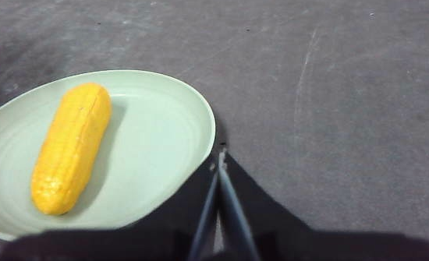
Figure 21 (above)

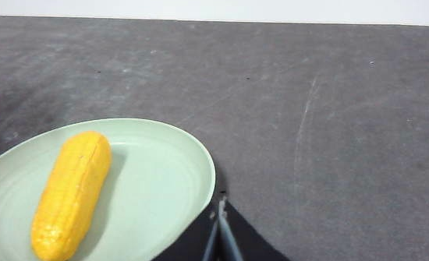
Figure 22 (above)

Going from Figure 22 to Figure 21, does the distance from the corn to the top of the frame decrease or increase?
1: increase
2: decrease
2
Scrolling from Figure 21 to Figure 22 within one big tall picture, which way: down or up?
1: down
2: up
2
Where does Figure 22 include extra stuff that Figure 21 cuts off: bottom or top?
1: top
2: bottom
1
